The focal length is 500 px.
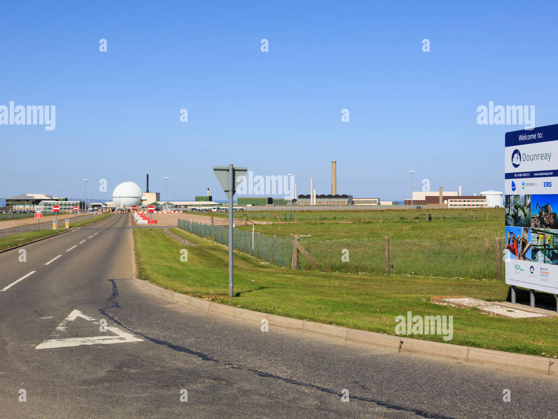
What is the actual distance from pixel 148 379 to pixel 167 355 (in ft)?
3.81

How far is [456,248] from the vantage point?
25.0 m

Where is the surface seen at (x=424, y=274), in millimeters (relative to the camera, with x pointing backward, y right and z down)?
(-16914, 4852, 2182)

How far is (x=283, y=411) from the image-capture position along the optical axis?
5.39 m

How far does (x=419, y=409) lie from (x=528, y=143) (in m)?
7.60

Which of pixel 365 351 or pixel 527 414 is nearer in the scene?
pixel 527 414

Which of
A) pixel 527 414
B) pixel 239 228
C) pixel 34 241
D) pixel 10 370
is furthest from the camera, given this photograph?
pixel 239 228

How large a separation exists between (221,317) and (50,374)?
4.39 meters

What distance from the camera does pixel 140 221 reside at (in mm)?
65459

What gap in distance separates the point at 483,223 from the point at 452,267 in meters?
31.4

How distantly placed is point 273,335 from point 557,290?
5.94 metres

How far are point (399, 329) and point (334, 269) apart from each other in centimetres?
961

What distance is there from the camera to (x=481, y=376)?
670 centimetres

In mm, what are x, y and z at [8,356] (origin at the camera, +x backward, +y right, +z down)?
(-7343, -3999, 2180)

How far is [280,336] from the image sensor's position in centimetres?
889

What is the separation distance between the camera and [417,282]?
49.7 ft

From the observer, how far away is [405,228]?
144ft

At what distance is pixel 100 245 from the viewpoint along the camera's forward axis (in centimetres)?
3018

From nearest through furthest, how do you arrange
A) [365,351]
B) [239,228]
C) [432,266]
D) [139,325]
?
[365,351], [139,325], [432,266], [239,228]

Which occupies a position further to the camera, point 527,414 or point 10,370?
point 10,370

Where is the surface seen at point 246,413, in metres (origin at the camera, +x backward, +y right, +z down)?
(-5.29, -0.35, 2.15)

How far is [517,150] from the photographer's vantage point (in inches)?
444
